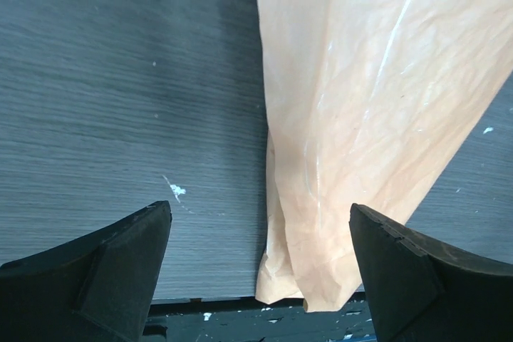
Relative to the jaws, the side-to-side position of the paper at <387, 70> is 7 cm to the right.
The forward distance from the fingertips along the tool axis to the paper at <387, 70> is 7 cm.
